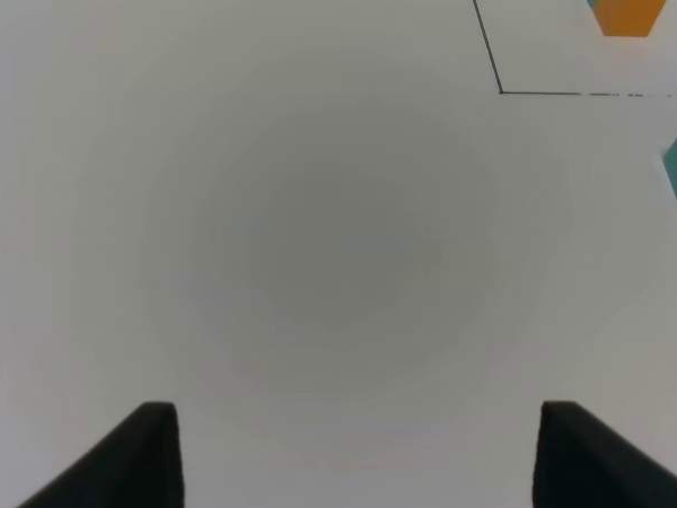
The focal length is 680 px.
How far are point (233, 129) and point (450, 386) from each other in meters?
0.206

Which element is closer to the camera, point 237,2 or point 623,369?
point 623,369

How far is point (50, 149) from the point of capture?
15.77 inches

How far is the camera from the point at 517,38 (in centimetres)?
49.2

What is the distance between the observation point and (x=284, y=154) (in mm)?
412

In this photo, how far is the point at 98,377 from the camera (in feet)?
1.044

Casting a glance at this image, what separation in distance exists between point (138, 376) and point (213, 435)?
0.046m

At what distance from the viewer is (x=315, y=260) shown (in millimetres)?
367

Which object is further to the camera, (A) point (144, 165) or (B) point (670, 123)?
(B) point (670, 123)

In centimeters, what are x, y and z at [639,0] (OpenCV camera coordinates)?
(20.7, -17.4, 47.4)

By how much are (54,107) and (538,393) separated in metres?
0.323

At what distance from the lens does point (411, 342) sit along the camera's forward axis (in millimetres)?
341

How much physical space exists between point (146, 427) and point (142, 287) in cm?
25.2

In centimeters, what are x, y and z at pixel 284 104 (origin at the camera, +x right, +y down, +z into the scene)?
(-3.4, -9.5, 43.7)

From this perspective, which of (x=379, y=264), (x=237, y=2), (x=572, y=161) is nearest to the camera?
(x=379, y=264)

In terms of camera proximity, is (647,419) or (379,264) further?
(379,264)

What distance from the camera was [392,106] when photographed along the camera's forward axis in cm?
44.3

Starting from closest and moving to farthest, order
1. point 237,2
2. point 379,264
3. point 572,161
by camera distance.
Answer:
1. point 379,264
2. point 572,161
3. point 237,2

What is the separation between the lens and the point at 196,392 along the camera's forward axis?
0.317 metres

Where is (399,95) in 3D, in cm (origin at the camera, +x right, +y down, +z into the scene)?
(4.0, -10.4, 45.0)

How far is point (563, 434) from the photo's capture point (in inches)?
4.27

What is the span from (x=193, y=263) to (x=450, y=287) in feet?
0.447

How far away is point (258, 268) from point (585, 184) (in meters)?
0.204
